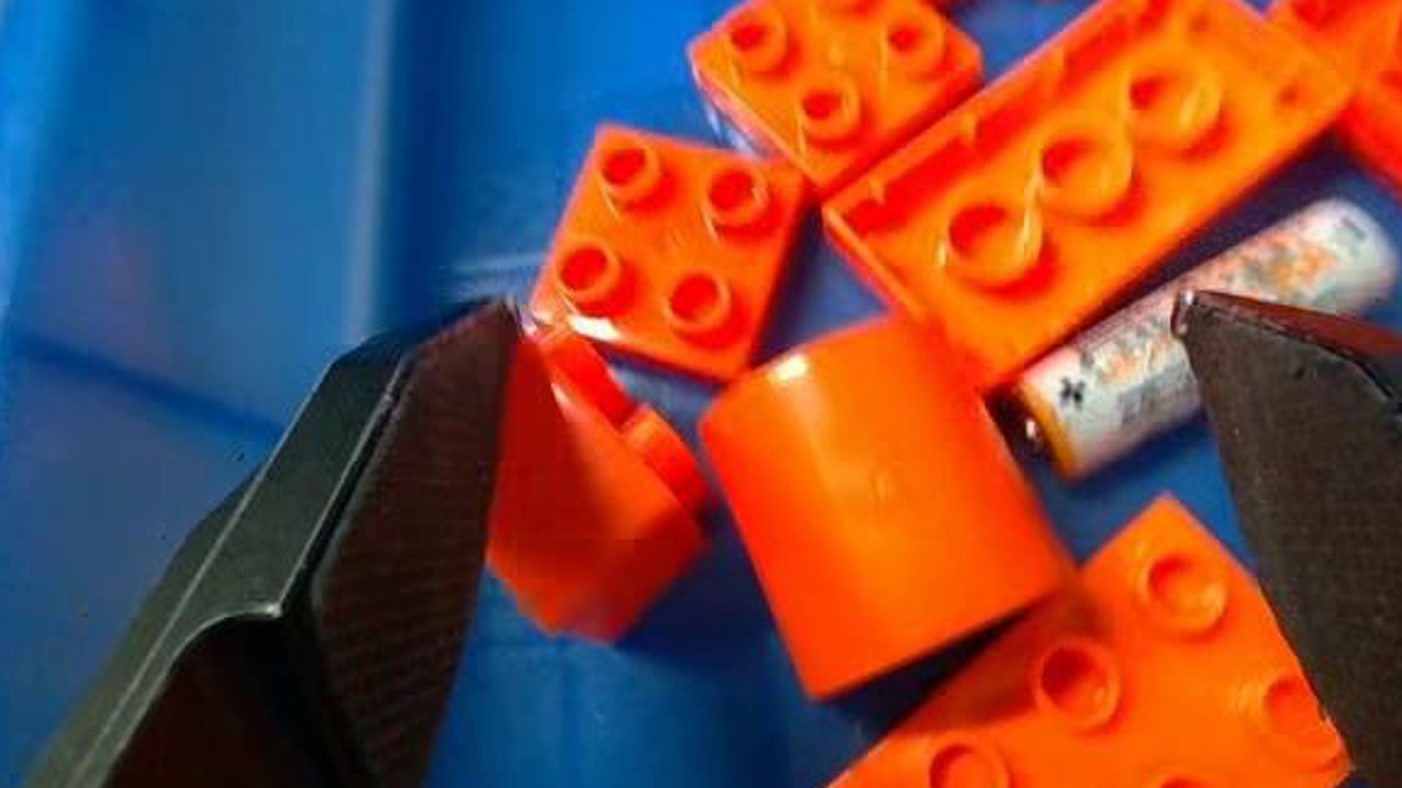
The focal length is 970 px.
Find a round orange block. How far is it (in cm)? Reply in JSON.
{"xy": [886, 501], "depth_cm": 9.5}
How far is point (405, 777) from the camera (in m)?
0.07
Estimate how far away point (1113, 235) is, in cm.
12.2
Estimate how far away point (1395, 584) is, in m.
0.07
